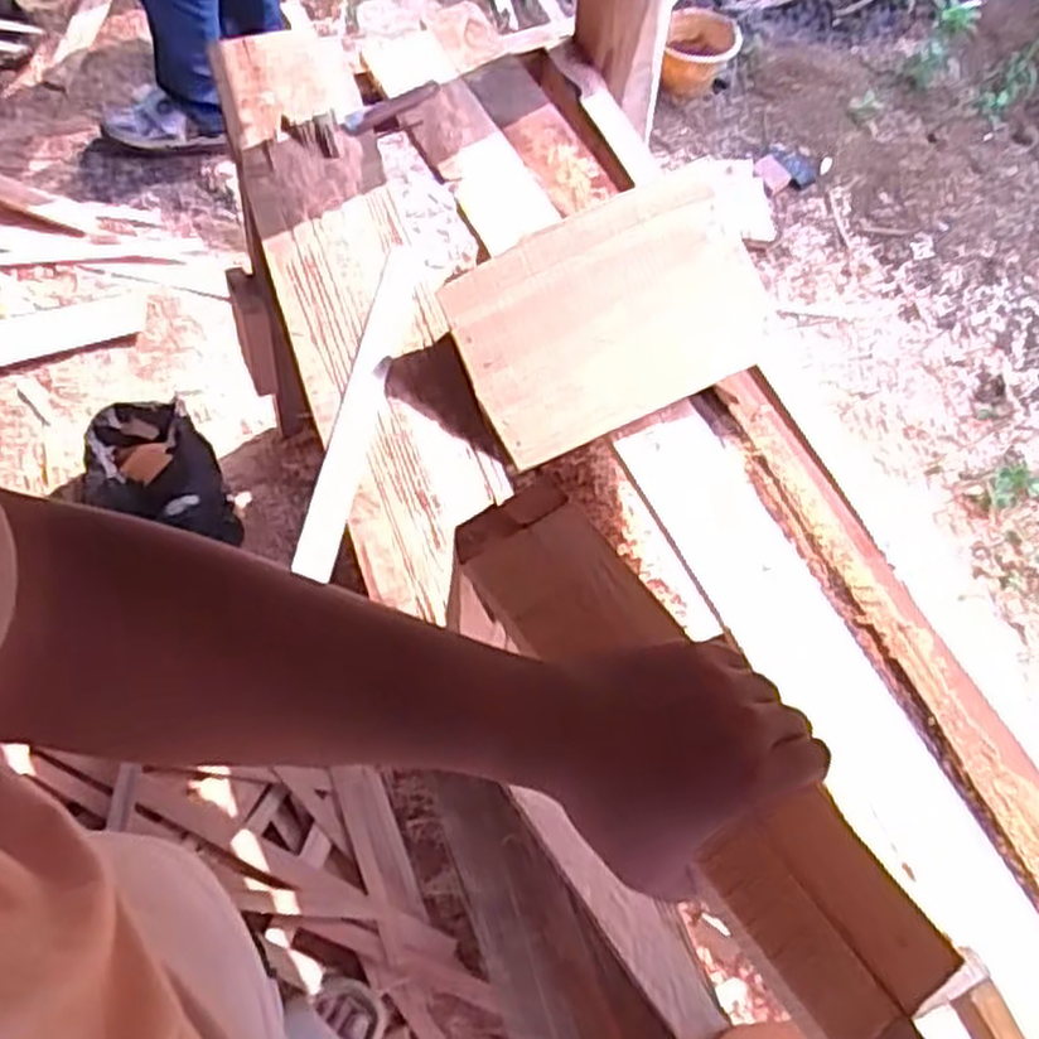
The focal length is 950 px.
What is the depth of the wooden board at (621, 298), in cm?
90.3
